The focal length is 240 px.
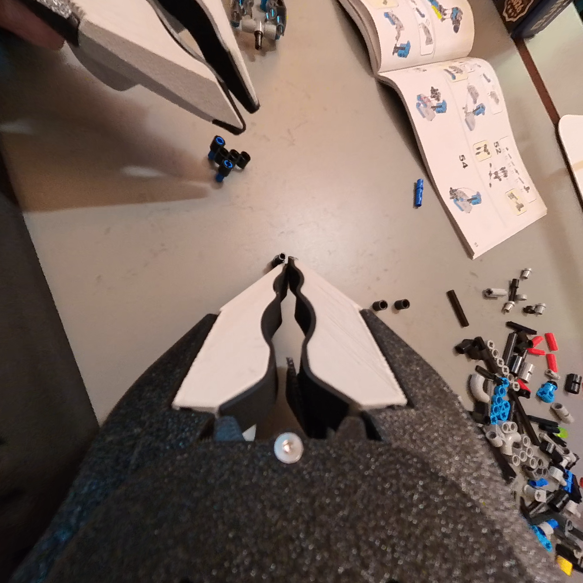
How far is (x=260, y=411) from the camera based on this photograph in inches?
2.92

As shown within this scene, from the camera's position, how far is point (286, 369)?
0.513 feet

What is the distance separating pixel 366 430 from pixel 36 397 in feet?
0.457

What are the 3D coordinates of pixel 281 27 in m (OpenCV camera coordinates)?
(-0.008, -0.197, 0.183)

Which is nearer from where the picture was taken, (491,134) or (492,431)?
(492,431)

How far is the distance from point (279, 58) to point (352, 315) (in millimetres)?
220

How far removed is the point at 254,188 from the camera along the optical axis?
0.559 feet

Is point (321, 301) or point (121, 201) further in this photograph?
point (121, 201)

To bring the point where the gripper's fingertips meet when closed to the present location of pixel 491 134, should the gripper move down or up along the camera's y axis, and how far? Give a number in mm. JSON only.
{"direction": "up", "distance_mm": 139}

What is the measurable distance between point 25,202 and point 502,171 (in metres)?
0.377

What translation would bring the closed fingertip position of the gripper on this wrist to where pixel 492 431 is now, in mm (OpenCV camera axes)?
(149, 119, 29)

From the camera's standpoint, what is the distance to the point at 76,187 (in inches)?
5.48

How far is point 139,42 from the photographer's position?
88 millimetres

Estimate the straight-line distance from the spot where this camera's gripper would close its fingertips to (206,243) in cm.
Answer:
5.5

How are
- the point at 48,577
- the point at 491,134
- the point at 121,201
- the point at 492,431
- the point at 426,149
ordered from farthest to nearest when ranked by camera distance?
the point at 491,134, the point at 426,149, the point at 492,431, the point at 121,201, the point at 48,577

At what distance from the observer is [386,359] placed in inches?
3.00

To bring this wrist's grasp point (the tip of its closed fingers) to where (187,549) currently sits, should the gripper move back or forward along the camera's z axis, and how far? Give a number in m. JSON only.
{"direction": "back", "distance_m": 0.113}

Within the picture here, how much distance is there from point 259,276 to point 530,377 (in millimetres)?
236

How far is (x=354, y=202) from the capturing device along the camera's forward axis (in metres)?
0.192

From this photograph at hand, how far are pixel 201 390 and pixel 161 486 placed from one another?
2.3 cm

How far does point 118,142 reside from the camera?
0.150 m

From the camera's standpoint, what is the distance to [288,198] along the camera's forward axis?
0.176 m

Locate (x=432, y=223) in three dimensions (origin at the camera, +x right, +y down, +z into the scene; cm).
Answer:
(12.2, -5.9, 21.1)

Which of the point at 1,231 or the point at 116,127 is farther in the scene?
the point at 116,127

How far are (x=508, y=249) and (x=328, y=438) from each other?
0.239m

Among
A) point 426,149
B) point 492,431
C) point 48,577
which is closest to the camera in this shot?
point 48,577

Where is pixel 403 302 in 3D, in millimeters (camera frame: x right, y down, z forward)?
(84, 9, 183)
